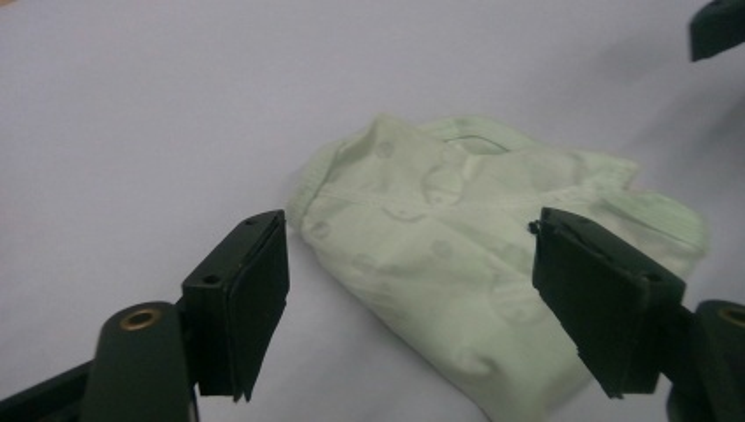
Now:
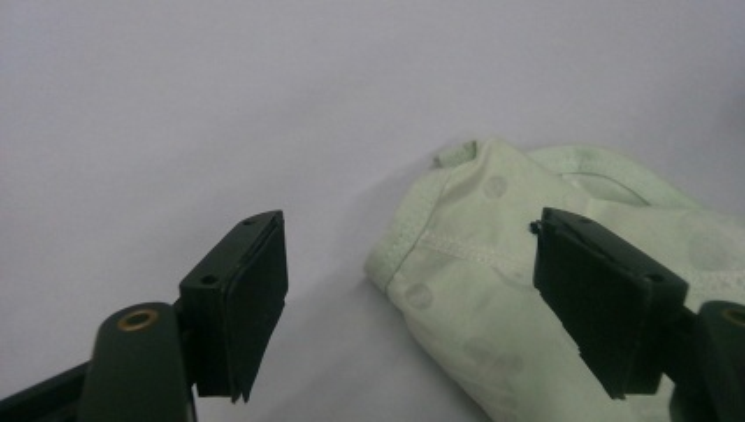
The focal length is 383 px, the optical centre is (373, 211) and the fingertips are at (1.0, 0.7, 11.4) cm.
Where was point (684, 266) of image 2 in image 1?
[529, 191]
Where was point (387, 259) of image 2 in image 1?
[296, 206]
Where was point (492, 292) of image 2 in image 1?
[380, 224]
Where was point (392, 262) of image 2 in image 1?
[300, 208]
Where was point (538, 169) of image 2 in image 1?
[419, 135]
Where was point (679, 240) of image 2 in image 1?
[524, 172]
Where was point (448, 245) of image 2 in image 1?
[344, 193]
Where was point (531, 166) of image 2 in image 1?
[412, 132]
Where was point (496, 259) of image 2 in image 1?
[384, 202]
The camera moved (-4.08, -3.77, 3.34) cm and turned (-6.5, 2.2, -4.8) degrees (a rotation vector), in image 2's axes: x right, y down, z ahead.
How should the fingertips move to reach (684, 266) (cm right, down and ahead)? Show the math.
In image 1: (529, 191)
Lens distortion: small
With the camera's turn undone = (529, 191) rotated by (6.5, -2.2, 4.8) degrees = (517, 160)
Disparity in x = 517 - 684 = -167 px
Pixels from centre = 517 - 373 = 144 px
Depth = (focal length × move right - pixels from centre × move ahead) / disparity = (383 × (-4.08) - 144 × 3.34) / (-167) = (-1562.64 - 480.96) / (-167) = -2043.6 / (-167) = 12.2 cm
Right of the camera = (x - centre x) × depth / focal length = (684 - 373) × 12.2 / 383 = 9.9 cm
Down from the camera = (y - centre y) × depth / focal length = (266 - 211) × 12.2 / 383 = 1.8 cm
Offset = (right, down, depth) - fingertips = (9.9, 1.8, 12.2) - (1.0, 0.7, 11.4) = (8.9, 1.1, 0.8) cm
Is that point where the fingertips would close? no
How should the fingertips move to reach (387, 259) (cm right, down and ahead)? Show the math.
In image 1: (296, 206)
Lens distortion: small
With the camera's turn undone = (296, 206) rotated by (6.5, -2.2, 4.8) degrees = (282, 155)
Disparity in x = 282 - 387 = -105 px
Pixels from centre = 282 - 373 = -91 px
Depth = (focal length × move right - pixels from centre × move ahead) / disparity = (383 × (-4.08) - (-91) × 3.34) / (-105) = (-1562.64 - (-303.94)) / (-105) = -1258.7 / (-105) = 12.0 cm
Right of the camera = (x - centre x) × depth / focal length = (387 - 373) × 12.0 / 383 = 0.4 cm
Down from the camera = (y - centre y) × depth / focal length = (259 - 211) × 12.0 / 383 = 1.5 cm
Offset = (right, down, depth) - fingertips = (0.4, 1.5, 12.0) - (1.0, 0.7, 11.4) = (-0.6, 0.8, 0.6) cm
Is that point where the fingertips would close? yes
